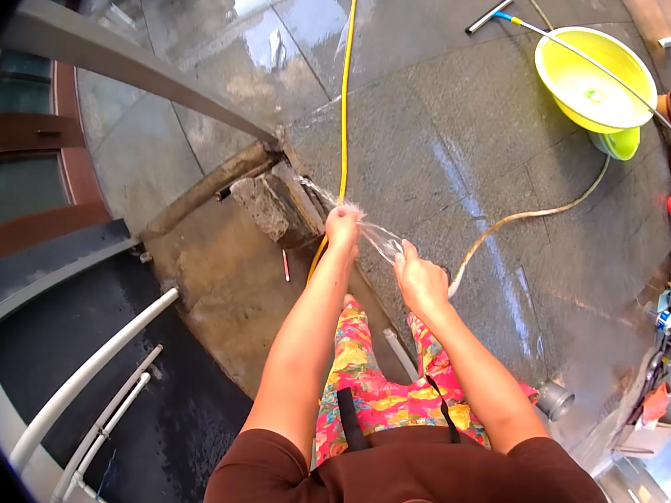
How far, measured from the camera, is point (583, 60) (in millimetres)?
676

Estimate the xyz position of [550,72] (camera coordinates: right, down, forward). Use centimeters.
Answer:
(94.7, -81.5, 76.5)

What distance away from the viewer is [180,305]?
117.4cm

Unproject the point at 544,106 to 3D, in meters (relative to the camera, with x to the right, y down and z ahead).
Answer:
(1.004, -0.711, 0.927)

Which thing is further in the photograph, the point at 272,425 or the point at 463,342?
the point at 463,342

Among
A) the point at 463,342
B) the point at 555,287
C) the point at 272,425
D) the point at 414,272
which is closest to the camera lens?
the point at 272,425

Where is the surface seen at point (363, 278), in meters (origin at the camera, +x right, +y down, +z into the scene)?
(0.118, 0.114, 1.151)

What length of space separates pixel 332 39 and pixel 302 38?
0.129 m

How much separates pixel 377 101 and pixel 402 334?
39.45 inches

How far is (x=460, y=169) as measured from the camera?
102.6 centimetres

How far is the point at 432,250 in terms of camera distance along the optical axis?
1118 mm

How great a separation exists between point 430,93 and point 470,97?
185 millimetres

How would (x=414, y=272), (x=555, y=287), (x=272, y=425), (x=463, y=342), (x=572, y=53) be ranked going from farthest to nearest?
(x=555, y=287), (x=572, y=53), (x=414, y=272), (x=463, y=342), (x=272, y=425)

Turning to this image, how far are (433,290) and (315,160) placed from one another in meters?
0.769

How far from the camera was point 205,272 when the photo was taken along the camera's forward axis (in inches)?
45.50

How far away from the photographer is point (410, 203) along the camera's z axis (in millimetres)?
1070

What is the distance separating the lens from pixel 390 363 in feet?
4.204

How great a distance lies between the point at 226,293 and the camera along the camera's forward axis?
118.4cm

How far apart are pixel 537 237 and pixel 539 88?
772 millimetres

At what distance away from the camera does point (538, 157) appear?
3.281 ft

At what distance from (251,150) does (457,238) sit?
92.7 cm

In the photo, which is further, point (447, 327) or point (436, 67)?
point (436, 67)
